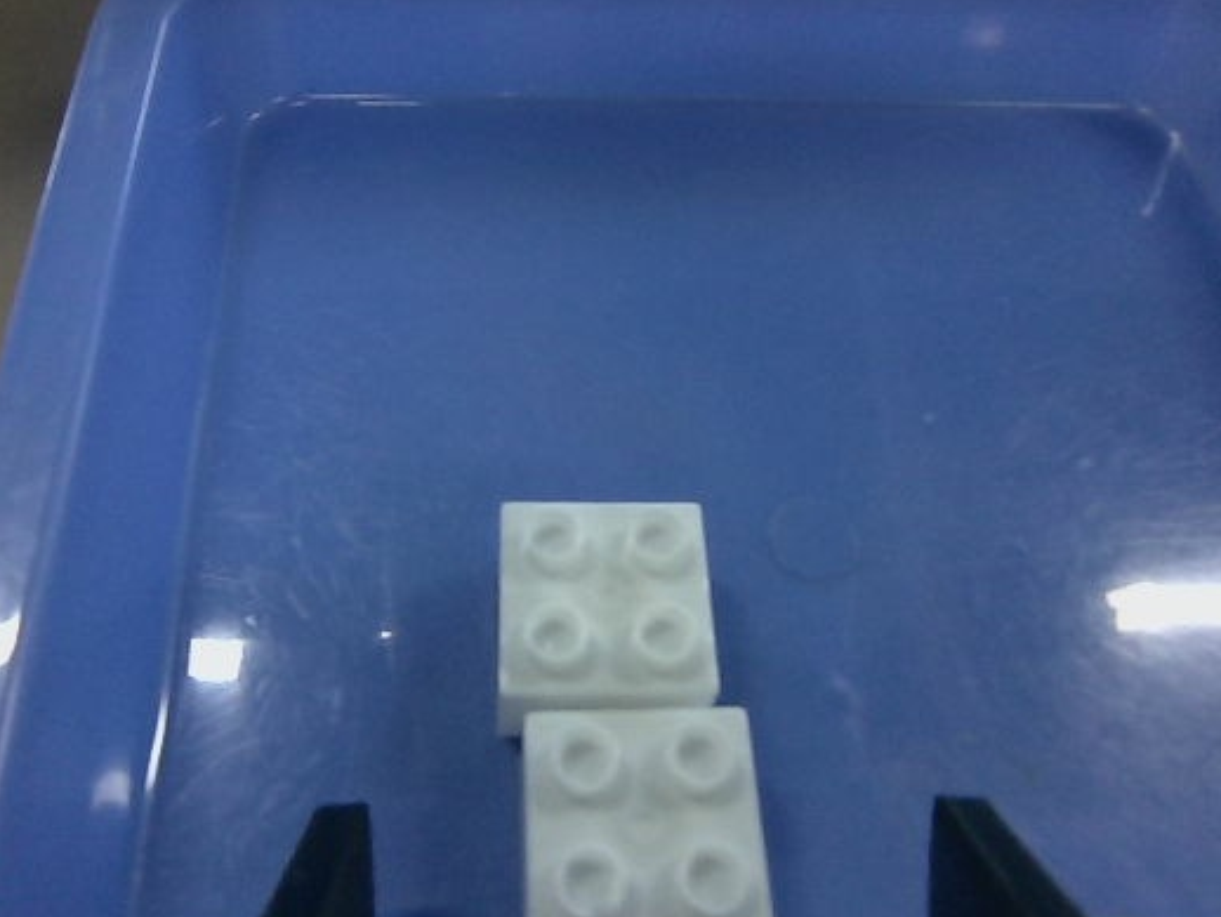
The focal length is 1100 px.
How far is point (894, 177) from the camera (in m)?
0.24
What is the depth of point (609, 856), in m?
0.14
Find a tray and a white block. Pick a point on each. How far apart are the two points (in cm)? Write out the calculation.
Tray: pixel (894, 248), depth ≈ 23.3 cm
White block: pixel (642, 802), depth ≈ 15.2 cm
Difference across the image ≈ 10.9 cm
Depth difference = 23.3 - 15.2 = 8.1 cm
Distance = sqrt(difference across the image^2 + depth difference^2) = sqrt(10.9^2 + 8.1^2) = 13.6 cm
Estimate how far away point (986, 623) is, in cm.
18.7
